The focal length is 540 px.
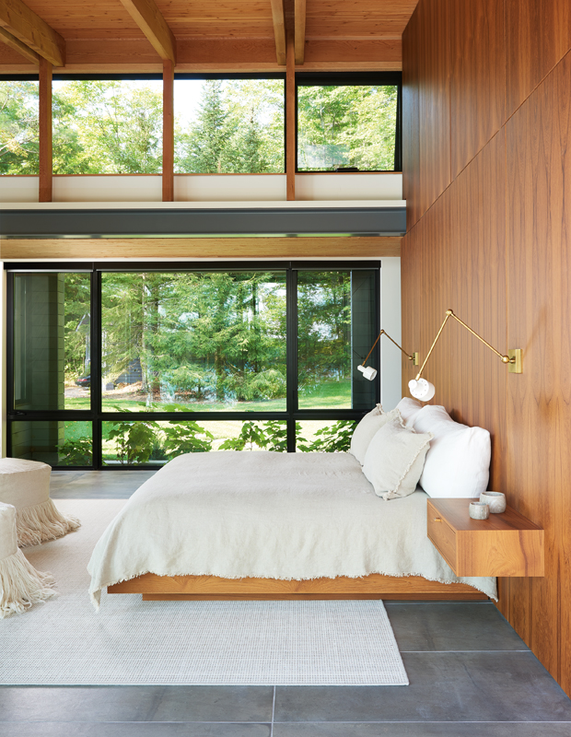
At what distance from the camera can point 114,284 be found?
5.96 m

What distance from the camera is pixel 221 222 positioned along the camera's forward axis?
4.82 metres

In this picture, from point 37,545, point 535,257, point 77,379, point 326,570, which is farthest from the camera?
point 77,379

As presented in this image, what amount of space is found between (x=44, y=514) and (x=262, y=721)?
2.58m

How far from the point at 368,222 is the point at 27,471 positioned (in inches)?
134

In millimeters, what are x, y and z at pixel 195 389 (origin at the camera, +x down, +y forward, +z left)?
(225, 5906, 975)

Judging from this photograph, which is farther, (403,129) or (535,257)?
(403,129)

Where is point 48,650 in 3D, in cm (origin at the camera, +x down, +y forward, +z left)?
(121, 234, 102)

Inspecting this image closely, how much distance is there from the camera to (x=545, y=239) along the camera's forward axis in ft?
6.98

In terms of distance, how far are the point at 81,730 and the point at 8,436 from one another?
475 cm

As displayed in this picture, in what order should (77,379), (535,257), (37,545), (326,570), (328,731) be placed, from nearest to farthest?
(328,731) → (535,257) → (326,570) → (37,545) → (77,379)

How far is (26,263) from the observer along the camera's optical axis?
19.5 ft

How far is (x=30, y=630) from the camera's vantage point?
2516mm

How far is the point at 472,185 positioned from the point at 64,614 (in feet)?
10.2

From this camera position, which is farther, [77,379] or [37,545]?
[77,379]

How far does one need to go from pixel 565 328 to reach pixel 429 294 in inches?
86.2

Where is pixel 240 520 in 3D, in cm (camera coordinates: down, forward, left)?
(74, 265, 22)

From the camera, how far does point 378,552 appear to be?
8.57 feet

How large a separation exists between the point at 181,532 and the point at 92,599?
0.51 metres

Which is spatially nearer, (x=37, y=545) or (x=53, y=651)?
(x=53, y=651)

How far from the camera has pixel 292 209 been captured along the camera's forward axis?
4.81 metres

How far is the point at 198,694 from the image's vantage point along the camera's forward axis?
6.66ft

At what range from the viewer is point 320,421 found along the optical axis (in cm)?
584
